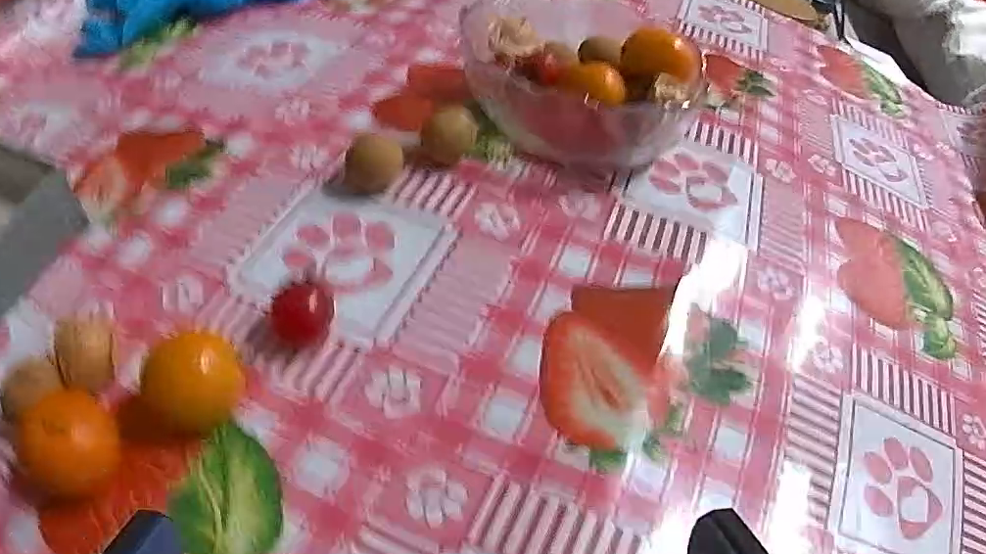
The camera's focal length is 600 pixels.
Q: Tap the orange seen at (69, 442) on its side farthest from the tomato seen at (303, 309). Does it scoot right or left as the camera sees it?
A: right
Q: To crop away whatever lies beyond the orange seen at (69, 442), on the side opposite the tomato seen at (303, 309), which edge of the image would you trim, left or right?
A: left
